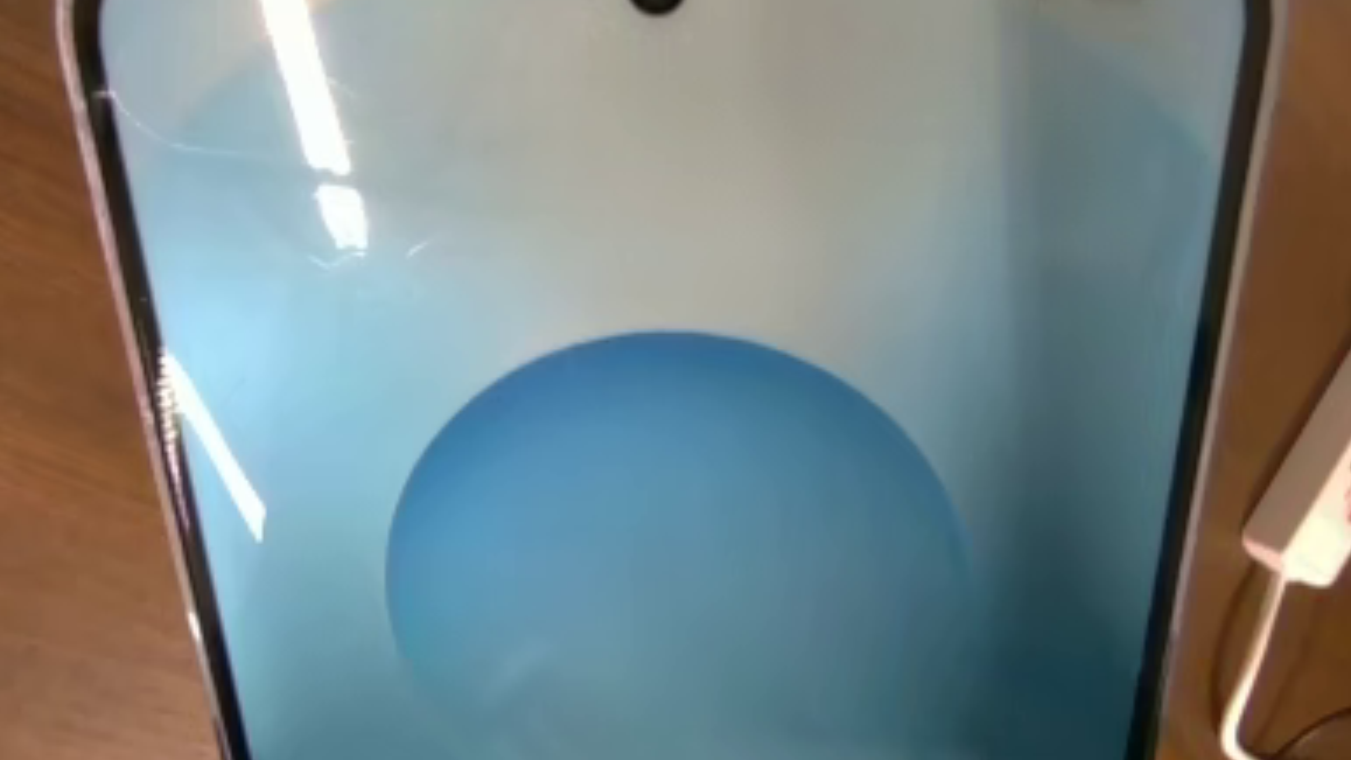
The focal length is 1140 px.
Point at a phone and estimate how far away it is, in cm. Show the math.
Pixel: (673, 197)
Endpoints: (161, 488), (1197, 466)
Size in pixels = sqrt((1197 - 161)^2 + (488 - 466)^2) = 1036 px
Physical size: about 7.2 cm
Depth = focal length * physical size / size in pixels = 1140 * 7.2 / 1036 = 7.9 cm
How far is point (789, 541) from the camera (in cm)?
8.3
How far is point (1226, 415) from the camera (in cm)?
52.1
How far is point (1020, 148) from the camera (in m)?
0.073
